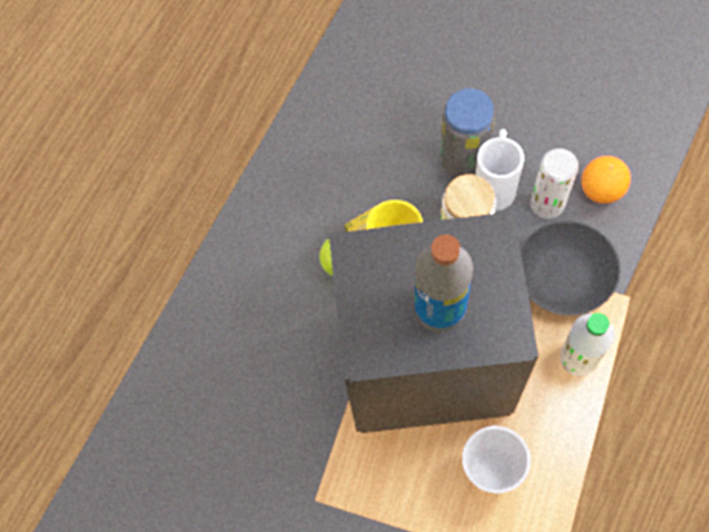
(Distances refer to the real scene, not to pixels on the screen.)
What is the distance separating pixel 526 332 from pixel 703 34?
766mm

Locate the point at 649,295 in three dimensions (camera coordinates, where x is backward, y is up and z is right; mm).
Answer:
(-2465, -76, 757)

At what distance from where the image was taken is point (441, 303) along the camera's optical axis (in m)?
1.07

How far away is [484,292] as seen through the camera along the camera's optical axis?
1.18 m

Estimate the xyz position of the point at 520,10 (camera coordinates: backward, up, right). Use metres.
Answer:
(-1.678, 0.435, 0.283)

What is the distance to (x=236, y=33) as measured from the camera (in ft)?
9.34

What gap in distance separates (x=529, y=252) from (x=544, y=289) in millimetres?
62

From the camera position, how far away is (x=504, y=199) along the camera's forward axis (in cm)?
150.5

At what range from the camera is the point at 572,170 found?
4.611 feet

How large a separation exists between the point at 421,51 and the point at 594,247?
45.5 centimetres

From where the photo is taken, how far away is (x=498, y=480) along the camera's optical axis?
136.5 centimetres

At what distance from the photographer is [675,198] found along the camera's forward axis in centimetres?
256.7

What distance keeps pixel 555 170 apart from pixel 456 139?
0.15 m

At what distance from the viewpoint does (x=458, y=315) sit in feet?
3.70

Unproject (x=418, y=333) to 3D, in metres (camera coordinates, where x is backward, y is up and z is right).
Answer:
(-1.165, -0.083, 0.078)

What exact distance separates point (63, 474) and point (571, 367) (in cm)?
147.1

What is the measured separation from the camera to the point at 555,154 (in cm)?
141.7
